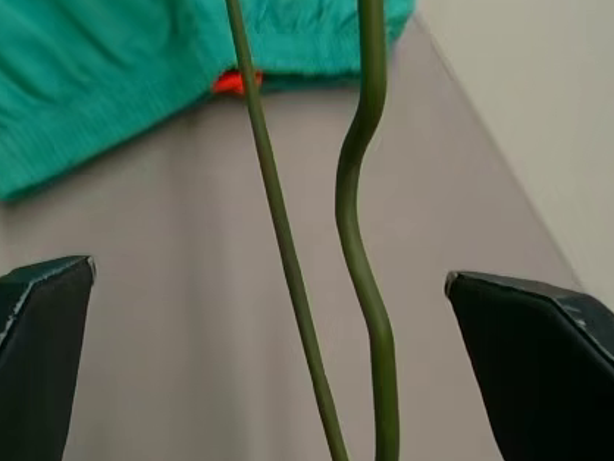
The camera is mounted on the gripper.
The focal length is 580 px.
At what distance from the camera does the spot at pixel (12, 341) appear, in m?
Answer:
0.062 m
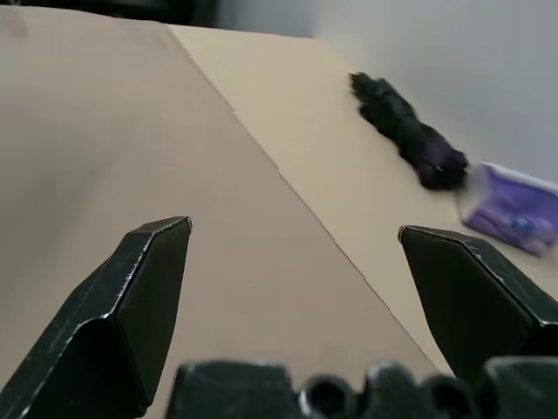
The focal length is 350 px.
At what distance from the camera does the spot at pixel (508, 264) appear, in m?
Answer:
0.068 m
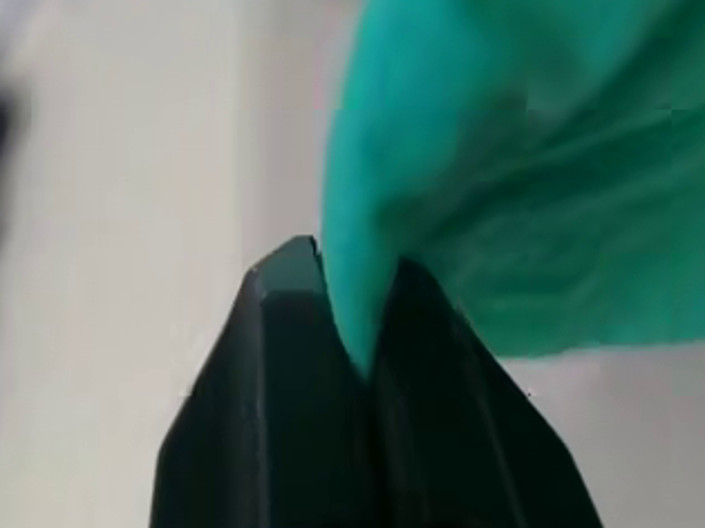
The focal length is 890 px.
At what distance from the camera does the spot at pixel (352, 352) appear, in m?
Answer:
0.071 m
